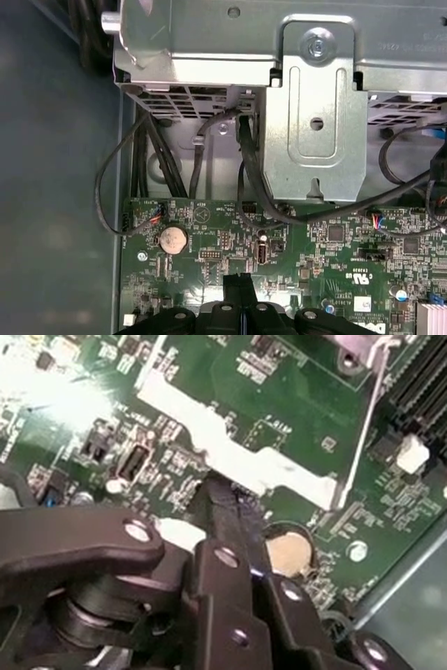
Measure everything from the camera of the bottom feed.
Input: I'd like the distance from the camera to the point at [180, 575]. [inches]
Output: 4.7 in.
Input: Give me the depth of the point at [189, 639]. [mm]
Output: 92 mm.
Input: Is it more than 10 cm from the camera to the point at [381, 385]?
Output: Yes.
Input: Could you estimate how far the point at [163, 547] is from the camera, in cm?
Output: 11.8 cm.
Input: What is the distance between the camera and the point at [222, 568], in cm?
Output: 11.7 cm.
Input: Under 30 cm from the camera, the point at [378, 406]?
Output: Yes.
